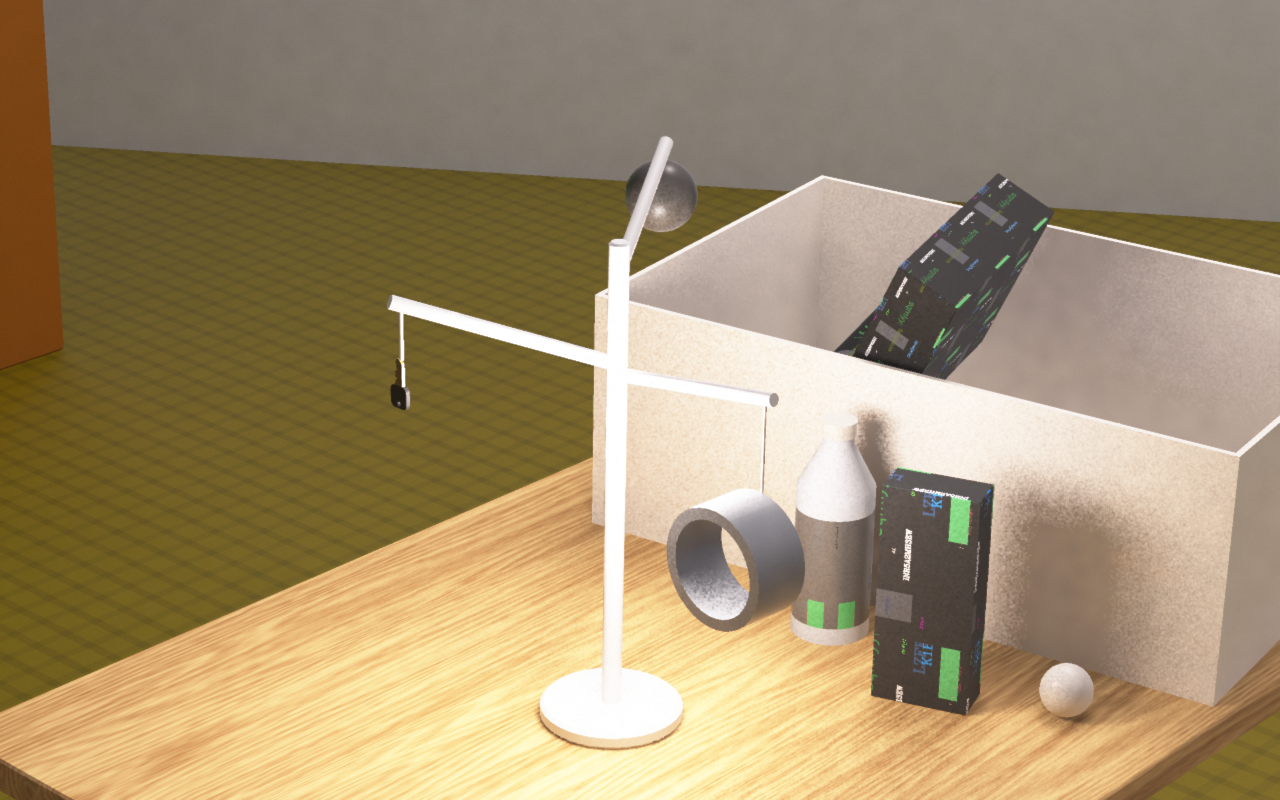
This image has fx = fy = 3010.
**Question:** Less than 1 m from the camera: is that where the point at (827,480) is? (Y/N)
**Answer:** N.

**Question:** Less than 6 m from the camera: is that where the box at (931,590) is? (Y/N)
**Answer:** Y.

**Question:** Less than 1.5 m from the camera: is that where the ball at (1066,690) is? (Y/N)
**Answer:** N.

**Question:** Less than 0.91 m from the camera: is that where the key at (399,388) is? (Y/N)
**Answer:** N.

